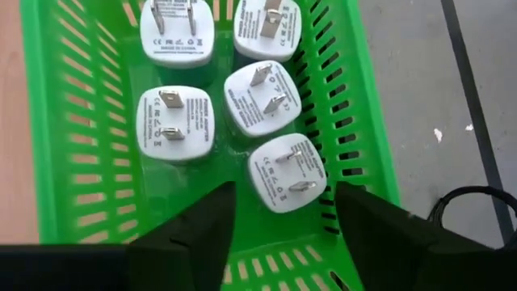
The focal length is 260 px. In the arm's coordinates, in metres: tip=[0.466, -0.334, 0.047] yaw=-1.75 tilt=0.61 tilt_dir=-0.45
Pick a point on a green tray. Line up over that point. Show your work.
Green tray: at (48, 121)
Going straight down, the gripper lands at: (284, 191)
Offset right in the picture ≈ -0.080 m
Offset up in the picture ≈ 0.018 m
Picture right, in the arm's axes = (cos(yaw), sin(yaw)) = (cos(-1.75), sin(-1.75)) = (-0.178, -0.984)
Picture up, in the arm's axes = (-sin(yaw), cos(yaw)) = (0.984, -0.178)
Move = offset right × picture right + offset up × picture up = -0.080 × (-0.178, -0.984) + 0.018 × (0.984, -0.178) = (0.032, 0.076) m
New position = tip + move = (0.466, -0.334) + (0.032, 0.076) = (0.498, -0.258) m
Distance to move = √(0.032² + 0.076²) = 0.082 m
Lined up before the move (within 0.02 m)? 0.082 ≥ 0.02, so no
